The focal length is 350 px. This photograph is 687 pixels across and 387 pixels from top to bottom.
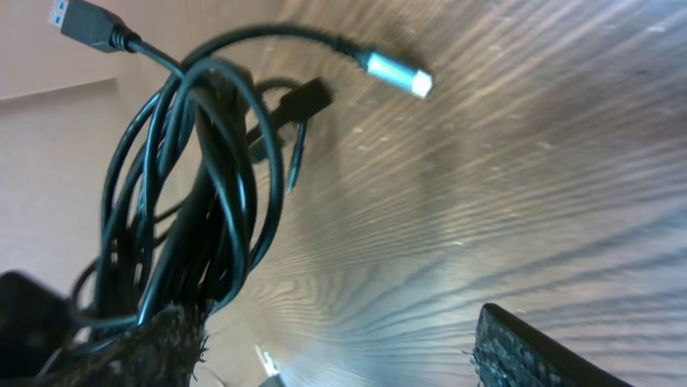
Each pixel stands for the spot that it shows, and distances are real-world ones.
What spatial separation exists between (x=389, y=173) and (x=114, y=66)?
2.490 ft

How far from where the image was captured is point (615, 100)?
101mm

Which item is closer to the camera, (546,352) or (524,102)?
(546,352)

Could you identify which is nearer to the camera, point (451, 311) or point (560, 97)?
point (560, 97)

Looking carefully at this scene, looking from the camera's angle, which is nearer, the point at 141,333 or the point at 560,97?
the point at 141,333

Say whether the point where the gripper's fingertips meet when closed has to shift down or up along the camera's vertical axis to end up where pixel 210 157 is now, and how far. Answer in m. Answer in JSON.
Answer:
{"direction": "up", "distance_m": 0.047}

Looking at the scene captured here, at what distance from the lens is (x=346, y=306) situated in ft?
1.044

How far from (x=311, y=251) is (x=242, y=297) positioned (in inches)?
18.17

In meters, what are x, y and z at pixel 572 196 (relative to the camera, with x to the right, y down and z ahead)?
(0.081, 0.002, 0.122)

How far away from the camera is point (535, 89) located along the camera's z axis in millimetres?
116

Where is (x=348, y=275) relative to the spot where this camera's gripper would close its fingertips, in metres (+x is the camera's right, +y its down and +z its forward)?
(0.006, 0.034, 0.193)

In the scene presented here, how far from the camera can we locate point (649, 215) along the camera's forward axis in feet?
0.349

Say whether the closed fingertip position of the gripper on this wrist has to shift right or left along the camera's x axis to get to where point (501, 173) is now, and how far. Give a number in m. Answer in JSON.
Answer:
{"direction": "right", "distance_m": 0.065}

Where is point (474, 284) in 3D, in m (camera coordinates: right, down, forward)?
(0.069, 0.047, 0.178)

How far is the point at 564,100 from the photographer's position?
0.363 feet

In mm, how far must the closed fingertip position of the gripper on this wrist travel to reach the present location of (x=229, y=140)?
71

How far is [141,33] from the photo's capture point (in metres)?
0.450

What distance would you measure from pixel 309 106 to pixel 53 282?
0.789 meters

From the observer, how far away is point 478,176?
0.486 ft

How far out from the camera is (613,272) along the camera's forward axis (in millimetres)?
122

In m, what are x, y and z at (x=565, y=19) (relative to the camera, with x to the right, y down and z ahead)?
(0.066, -0.050, 0.101)

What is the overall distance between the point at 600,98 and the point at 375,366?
30.0 centimetres

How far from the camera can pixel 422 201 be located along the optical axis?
0.593ft

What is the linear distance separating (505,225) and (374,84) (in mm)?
89

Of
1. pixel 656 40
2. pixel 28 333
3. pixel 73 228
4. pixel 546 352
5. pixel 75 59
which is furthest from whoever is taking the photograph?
pixel 73 228

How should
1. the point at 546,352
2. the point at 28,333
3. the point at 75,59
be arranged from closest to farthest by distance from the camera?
1. the point at 546,352
2. the point at 28,333
3. the point at 75,59

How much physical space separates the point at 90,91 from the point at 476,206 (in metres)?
0.954
